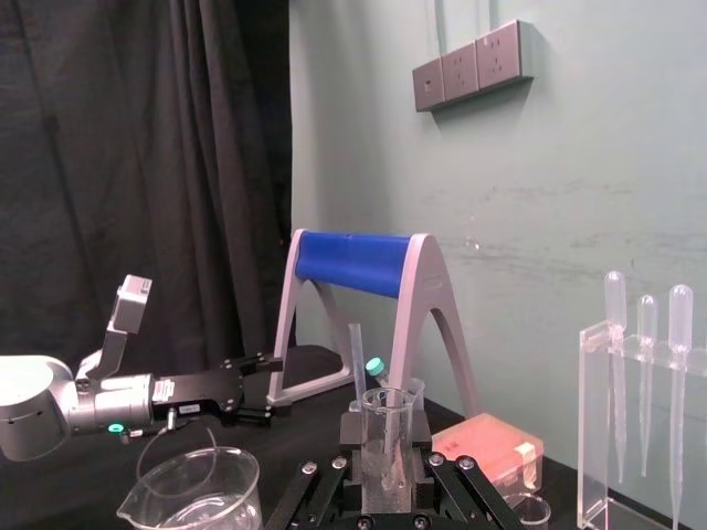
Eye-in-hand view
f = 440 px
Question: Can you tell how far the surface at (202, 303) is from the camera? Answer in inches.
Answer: The depth is 44.8 in.

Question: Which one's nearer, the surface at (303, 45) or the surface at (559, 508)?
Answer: The surface at (559, 508) is nearer the lens.

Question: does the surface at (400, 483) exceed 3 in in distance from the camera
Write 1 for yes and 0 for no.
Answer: 1

